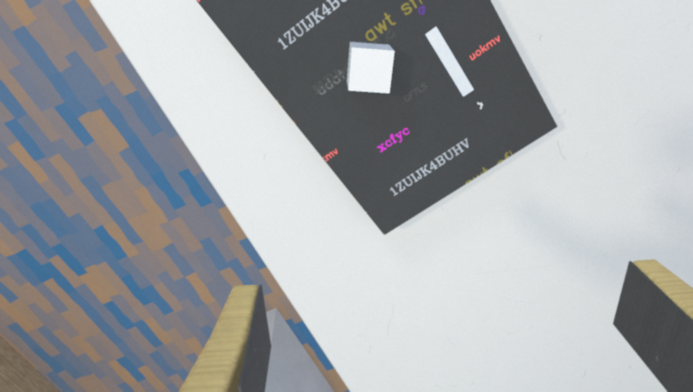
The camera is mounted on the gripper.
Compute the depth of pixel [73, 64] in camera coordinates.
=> 1263 millimetres
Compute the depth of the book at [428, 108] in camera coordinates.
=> 352 millimetres
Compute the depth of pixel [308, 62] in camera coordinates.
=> 333 millimetres
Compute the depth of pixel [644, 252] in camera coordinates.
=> 459 millimetres
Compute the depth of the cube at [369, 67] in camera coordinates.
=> 309 millimetres
